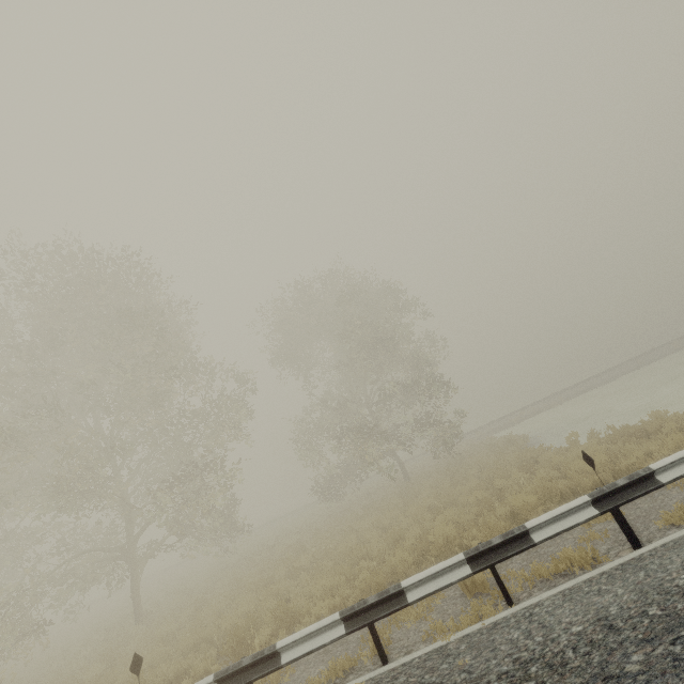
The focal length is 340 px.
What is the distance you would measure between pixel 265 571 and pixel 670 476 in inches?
584

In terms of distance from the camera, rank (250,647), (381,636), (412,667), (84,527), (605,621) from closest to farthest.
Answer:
(605,621)
(412,667)
(381,636)
(250,647)
(84,527)

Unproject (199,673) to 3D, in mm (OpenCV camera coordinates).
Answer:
(-2831, 6584, 6785)

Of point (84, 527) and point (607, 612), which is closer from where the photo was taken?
point (607, 612)

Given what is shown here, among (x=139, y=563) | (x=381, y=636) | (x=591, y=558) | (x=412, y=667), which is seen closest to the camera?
(x=412, y=667)

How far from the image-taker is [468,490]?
12.4m

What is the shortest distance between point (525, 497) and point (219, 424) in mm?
16199

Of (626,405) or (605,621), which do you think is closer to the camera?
(605,621)

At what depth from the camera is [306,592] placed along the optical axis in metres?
9.52

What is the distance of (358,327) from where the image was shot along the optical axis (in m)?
20.3

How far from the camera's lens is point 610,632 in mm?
3457

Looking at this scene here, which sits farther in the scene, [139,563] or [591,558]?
[139,563]

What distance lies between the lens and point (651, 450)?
837 centimetres

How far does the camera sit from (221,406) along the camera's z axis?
60.3ft

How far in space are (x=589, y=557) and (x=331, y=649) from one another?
4.61 meters

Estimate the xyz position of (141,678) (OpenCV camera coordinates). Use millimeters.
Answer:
(-4234, 7102, 7227)

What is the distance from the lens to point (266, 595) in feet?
32.1

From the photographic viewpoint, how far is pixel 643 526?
5543 millimetres

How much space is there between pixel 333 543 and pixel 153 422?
951 cm

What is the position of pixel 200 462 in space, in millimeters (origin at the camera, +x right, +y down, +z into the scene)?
(-9362, 7949, 22609)

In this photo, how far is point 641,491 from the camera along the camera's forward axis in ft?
16.1

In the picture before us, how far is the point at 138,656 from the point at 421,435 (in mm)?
18156

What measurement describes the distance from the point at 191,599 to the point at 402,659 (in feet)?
48.7
